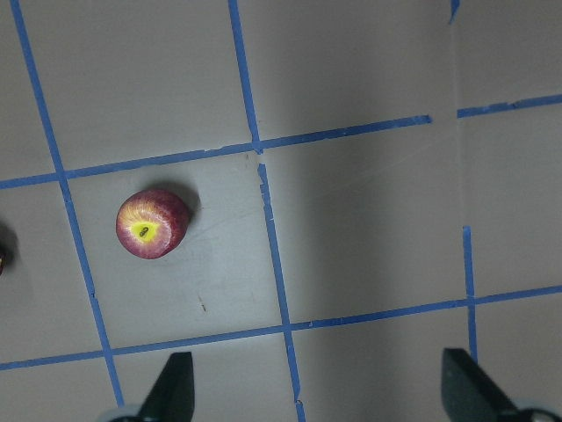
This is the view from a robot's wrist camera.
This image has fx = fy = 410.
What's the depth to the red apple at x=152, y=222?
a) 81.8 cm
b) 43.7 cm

b

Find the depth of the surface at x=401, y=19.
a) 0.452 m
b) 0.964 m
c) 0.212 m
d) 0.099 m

a

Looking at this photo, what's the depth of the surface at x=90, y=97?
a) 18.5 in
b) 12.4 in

a

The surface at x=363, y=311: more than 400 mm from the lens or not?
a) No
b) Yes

b

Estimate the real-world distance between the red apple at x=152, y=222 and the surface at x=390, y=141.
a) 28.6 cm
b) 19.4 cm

a

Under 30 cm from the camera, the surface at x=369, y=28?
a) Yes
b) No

b

